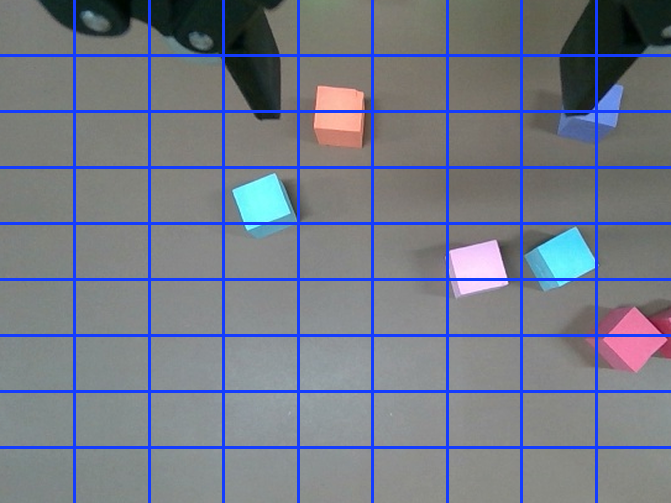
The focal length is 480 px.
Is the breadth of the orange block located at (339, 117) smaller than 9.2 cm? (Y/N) Y
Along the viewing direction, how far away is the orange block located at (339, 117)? 63.0 cm
